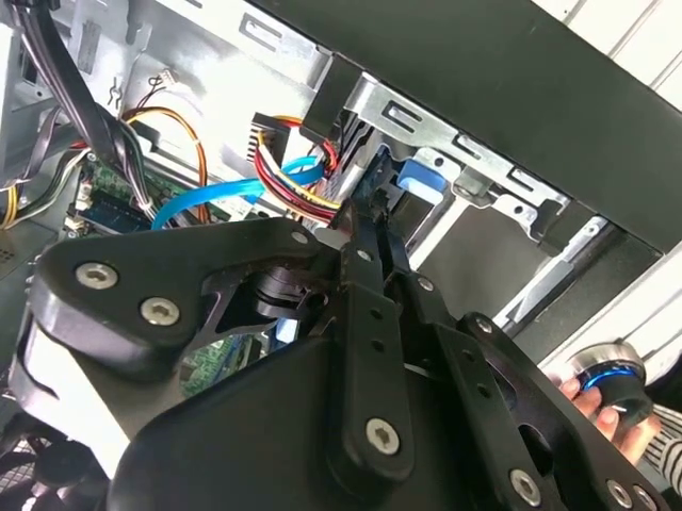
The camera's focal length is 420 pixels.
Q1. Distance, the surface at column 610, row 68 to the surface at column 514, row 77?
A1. 2.6 cm.

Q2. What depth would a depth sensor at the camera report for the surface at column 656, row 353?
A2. 40.4 cm.

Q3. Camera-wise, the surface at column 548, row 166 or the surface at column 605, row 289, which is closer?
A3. The surface at column 548, row 166.

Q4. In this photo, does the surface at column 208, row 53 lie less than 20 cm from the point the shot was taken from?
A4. No.

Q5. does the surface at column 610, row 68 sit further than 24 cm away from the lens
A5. No.

